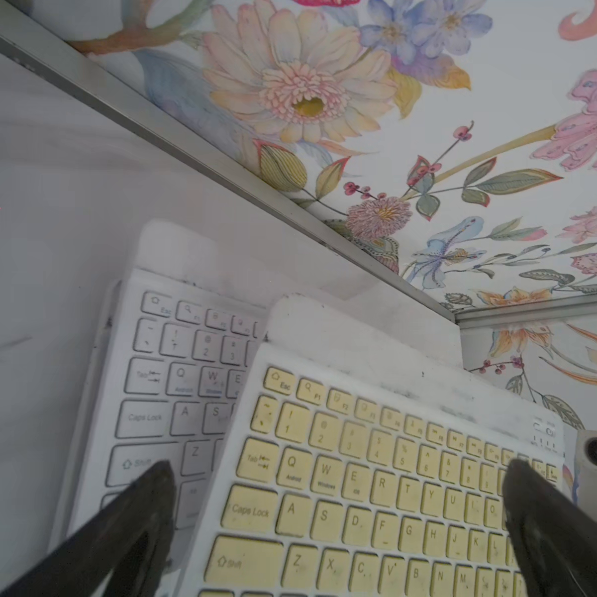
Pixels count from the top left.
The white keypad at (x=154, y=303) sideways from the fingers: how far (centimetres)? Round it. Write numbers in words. nine centimetres to the left
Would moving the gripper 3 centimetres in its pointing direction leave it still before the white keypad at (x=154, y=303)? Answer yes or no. yes
